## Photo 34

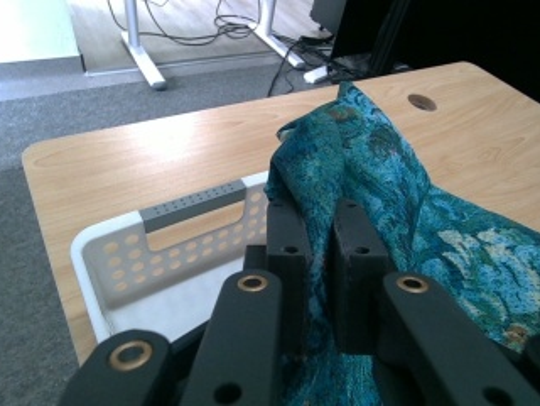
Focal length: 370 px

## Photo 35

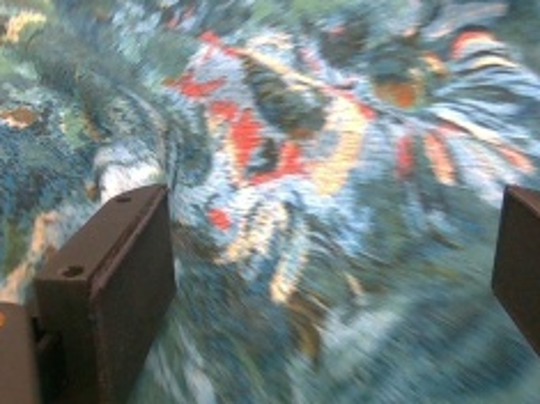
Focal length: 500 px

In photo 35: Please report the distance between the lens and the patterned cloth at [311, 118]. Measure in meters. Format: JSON {"estimate_m": 0.143}
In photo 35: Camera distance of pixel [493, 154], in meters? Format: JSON {"estimate_m": 0.151}
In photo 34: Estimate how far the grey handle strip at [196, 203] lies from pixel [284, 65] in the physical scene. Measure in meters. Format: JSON {"estimate_m": 1.840}
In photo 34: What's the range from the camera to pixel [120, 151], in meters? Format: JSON {"estimate_m": 0.395}
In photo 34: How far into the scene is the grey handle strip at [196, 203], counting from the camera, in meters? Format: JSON {"estimate_m": 0.262}
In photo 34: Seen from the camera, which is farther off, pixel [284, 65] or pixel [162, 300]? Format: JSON {"estimate": "pixel [284, 65]"}
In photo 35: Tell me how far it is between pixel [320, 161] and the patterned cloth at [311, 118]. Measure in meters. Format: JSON {"estimate_m": 0.013}
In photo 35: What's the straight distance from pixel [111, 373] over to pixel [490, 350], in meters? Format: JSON {"estimate_m": 0.080}
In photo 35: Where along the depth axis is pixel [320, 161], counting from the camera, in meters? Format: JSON {"estimate_m": 0.140}
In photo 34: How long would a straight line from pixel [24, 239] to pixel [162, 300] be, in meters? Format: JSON {"estimate_m": 0.939}
